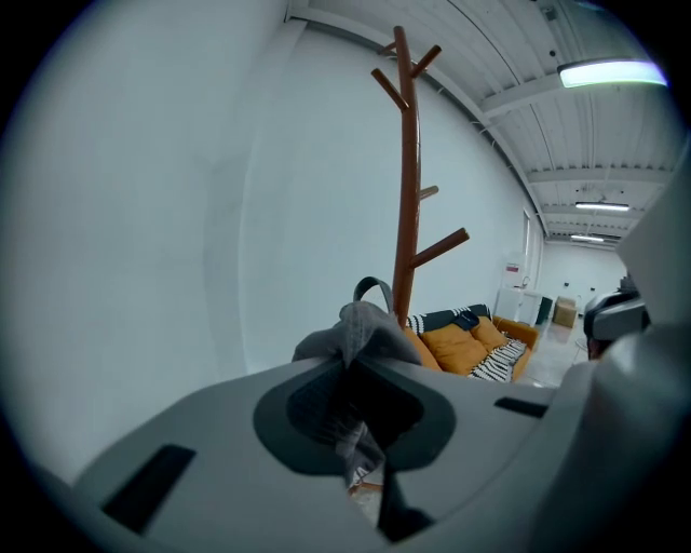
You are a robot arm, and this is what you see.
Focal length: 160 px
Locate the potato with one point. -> I can't answer that: there isn't a potato in the photo.
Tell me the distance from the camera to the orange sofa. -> Approximately 92.9 cm.
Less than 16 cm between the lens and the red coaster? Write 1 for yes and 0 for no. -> This image doesn't seem to have a red coaster in it.
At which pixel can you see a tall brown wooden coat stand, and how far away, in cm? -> <409, 194>, 22.6 cm
